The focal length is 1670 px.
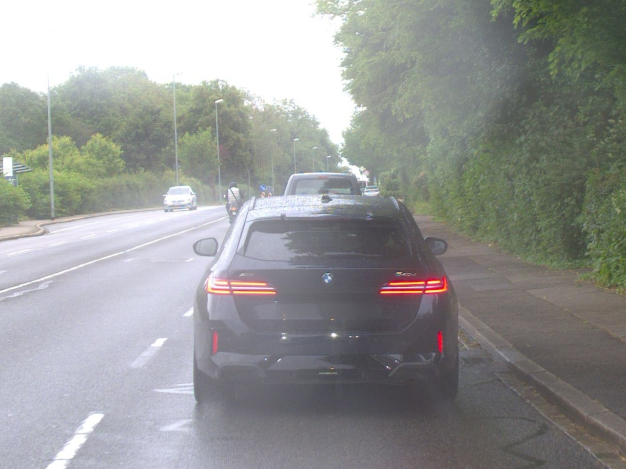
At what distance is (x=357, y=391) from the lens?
10.7 metres

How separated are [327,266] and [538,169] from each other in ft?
58.5

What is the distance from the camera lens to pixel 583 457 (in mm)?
10016

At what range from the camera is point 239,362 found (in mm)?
10788

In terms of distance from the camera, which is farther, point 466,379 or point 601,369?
point 601,369

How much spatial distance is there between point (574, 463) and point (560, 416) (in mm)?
1096

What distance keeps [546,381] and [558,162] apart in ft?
48.3

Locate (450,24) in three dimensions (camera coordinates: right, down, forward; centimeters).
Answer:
(251, -382, 3052)

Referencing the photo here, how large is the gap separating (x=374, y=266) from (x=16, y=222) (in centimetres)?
5885

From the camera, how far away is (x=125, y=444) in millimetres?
10609

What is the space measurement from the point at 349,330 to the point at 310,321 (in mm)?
261

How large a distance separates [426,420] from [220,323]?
148 cm

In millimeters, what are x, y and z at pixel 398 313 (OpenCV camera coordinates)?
(549, 505, 10779)

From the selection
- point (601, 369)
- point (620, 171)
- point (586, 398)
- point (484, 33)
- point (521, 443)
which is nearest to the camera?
point (521, 443)

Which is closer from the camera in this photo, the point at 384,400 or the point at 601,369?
the point at 384,400

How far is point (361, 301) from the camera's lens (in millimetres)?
10728

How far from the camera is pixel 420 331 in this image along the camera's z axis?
10.8 metres

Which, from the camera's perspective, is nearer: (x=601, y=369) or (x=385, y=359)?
(x=385, y=359)

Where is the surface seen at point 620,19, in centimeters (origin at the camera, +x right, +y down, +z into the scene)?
(383, -266, 2080)

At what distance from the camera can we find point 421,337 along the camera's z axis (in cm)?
1081

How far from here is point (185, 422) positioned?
10.7m

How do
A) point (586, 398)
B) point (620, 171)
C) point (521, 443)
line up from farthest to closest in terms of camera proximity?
point (620, 171), point (586, 398), point (521, 443)

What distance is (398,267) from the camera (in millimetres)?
10799
